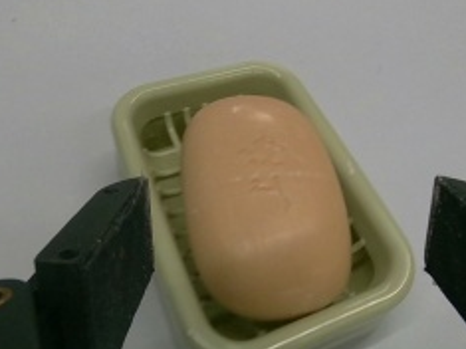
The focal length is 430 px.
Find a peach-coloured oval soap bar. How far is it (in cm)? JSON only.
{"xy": [266, 205], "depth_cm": 14.2}
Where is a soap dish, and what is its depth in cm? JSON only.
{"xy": [377, 286], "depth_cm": 14.3}
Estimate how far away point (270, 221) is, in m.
0.139
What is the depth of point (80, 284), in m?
0.068
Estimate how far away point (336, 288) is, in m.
0.143
